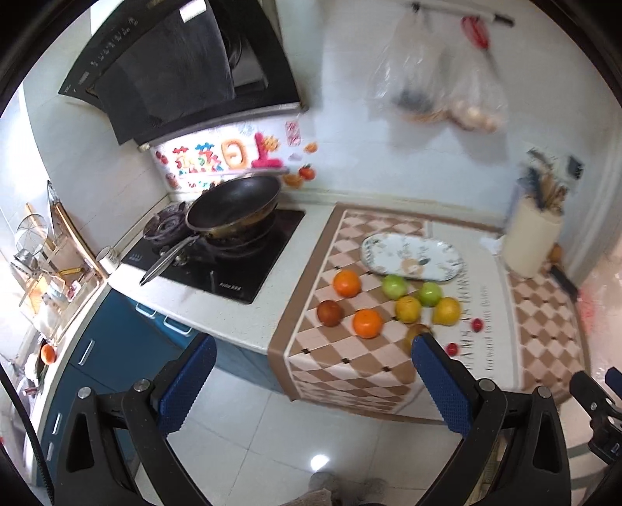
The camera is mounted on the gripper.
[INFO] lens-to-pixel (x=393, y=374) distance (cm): 40.4
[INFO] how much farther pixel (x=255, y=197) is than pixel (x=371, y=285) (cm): 17.9
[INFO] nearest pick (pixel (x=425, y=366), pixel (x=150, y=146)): pixel (x=425, y=366)
